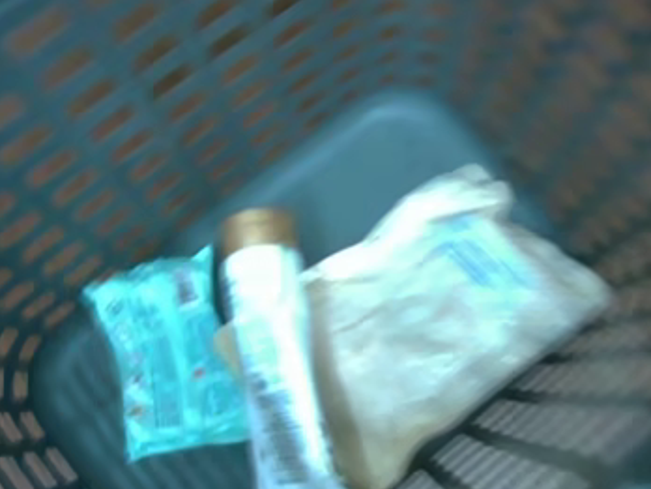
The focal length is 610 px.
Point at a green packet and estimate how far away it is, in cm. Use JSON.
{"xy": [150, 304], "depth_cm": 39.5}
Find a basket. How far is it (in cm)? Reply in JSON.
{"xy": [42, 133], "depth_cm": 27.6}
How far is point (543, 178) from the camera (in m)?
0.411
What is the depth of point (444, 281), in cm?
41.1
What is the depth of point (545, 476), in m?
0.241
